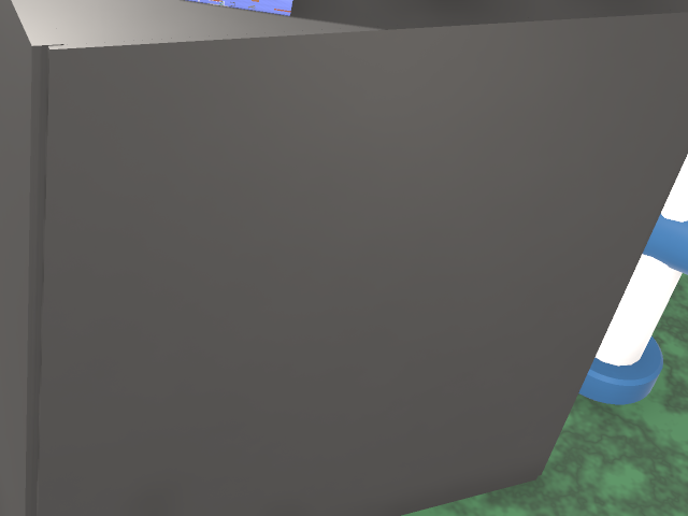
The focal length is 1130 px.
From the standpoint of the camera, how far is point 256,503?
2.861 ft

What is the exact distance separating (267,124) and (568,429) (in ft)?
1.921

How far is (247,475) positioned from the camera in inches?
33.19

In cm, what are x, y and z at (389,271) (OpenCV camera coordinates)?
(3.1, 0.9, 76.0)

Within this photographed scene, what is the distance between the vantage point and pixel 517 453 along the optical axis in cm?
99.3

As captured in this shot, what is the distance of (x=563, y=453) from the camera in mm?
1072

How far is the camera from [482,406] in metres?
0.919

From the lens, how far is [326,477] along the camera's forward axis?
890 millimetres

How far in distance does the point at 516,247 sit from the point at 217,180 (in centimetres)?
25.4

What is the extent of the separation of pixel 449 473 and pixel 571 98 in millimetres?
379

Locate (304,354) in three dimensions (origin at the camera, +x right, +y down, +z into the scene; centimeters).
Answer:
(-2.7, 6.6, 77.8)

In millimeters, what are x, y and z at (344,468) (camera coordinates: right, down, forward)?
(0, 166, 892)

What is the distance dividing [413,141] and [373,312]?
0.143 meters

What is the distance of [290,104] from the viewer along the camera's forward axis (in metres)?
0.630

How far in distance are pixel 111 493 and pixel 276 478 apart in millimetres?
134

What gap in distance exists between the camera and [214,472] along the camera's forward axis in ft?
2.699

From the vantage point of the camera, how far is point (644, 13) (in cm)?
70.5
